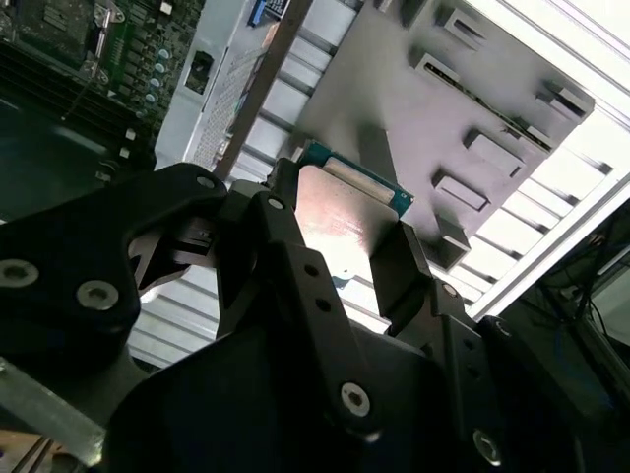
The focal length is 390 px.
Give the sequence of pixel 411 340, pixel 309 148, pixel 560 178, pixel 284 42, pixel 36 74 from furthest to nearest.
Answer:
pixel 560 178, pixel 36 74, pixel 284 42, pixel 309 148, pixel 411 340

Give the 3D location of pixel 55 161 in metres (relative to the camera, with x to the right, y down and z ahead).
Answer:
(-0.221, -0.062, 0.331)

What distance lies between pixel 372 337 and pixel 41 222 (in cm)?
7.1

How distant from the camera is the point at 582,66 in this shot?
328mm

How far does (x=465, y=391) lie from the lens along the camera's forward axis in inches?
3.10

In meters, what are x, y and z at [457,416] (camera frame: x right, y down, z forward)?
(0.027, 0.034, 0.072)

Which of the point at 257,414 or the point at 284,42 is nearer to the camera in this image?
the point at 257,414

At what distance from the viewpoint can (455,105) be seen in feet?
1.139

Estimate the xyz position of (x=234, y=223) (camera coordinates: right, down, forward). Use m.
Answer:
(-0.022, -0.003, 0.109)

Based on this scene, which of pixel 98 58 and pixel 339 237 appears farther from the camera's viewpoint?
pixel 98 58

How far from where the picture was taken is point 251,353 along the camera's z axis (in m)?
0.074

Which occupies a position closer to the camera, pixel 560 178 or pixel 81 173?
pixel 81 173

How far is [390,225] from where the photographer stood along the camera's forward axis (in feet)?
0.503

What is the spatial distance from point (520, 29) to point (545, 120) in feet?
0.272

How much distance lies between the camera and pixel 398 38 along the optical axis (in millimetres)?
323

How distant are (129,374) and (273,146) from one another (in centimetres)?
33.8

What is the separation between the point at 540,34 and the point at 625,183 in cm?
17.7

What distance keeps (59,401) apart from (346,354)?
46 mm

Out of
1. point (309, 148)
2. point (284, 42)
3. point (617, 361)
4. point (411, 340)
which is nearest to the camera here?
point (411, 340)

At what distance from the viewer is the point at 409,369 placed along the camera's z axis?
8.6cm

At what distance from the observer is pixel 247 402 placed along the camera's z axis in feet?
0.211

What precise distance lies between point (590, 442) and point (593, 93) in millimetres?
358

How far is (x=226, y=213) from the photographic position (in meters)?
0.110
